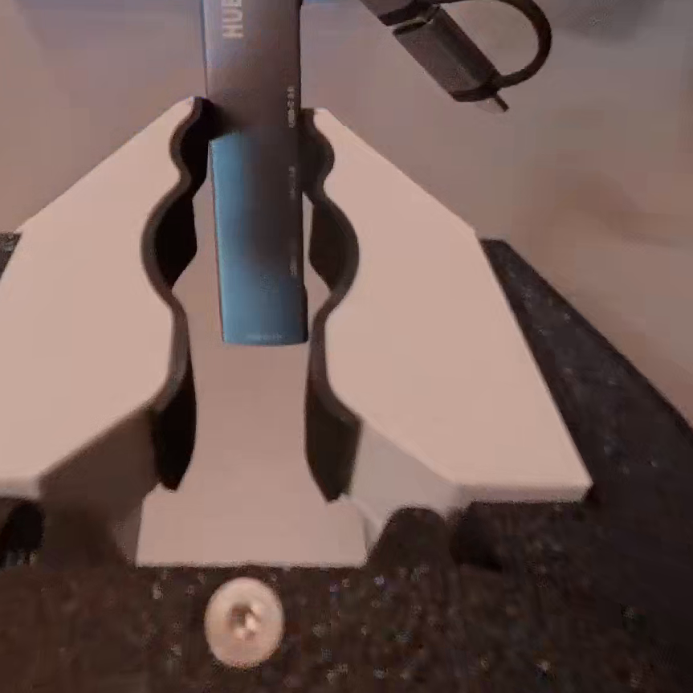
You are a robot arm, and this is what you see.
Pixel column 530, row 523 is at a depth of 7.1 cm.
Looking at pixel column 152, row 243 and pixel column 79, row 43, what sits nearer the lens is pixel column 152, row 243.
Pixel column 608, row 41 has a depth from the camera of 28.6 cm.
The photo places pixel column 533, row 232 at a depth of 27.1 cm.
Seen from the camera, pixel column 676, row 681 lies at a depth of 5.9 cm.
